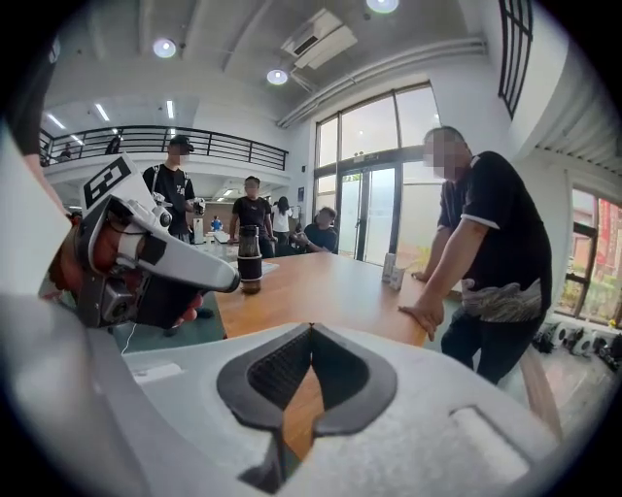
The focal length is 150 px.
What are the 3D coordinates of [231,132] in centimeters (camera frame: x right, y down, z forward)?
(-239.6, -346.0, 335.5)

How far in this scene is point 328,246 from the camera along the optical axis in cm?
194.5

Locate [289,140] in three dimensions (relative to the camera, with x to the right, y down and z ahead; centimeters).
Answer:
(-82.7, -384.6, 447.0)

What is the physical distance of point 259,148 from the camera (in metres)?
3.967

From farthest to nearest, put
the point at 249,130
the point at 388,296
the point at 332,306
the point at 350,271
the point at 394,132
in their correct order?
the point at 249,130 → the point at 394,132 → the point at 350,271 → the point at 388,296 → the point at 332,306

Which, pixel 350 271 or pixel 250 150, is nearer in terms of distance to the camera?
pixel 350 271

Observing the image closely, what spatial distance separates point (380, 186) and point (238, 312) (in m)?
3.590

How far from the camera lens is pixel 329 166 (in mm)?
3785

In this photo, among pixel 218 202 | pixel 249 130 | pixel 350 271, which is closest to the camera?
pixel 350 271

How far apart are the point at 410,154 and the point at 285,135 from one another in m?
4.131

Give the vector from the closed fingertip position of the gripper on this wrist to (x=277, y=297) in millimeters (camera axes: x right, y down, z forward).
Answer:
(-122, 128, 412)

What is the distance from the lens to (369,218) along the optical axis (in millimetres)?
3360

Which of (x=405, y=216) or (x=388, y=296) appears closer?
(x=388, y=296)

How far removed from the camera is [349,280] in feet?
2.400

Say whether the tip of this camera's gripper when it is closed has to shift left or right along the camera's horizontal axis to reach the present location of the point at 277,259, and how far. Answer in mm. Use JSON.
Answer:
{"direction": "left", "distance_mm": 251}

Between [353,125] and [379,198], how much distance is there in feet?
7.126

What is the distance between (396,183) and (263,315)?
3.463 m

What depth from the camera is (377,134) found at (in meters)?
2.786

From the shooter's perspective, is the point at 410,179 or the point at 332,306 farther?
the point at 410,179

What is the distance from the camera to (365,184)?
324.9 centimetres

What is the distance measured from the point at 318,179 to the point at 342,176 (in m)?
0.846

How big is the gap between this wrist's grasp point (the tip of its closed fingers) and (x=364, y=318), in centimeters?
38.0

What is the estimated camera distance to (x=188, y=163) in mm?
2821

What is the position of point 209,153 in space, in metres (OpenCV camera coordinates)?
(-2.854, -2.634, 3.150)

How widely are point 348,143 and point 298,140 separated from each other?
5.828ft

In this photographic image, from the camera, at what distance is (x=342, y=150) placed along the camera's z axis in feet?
11.523

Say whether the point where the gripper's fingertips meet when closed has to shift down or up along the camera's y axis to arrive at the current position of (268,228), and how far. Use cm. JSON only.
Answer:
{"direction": "up", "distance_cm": 34.3}
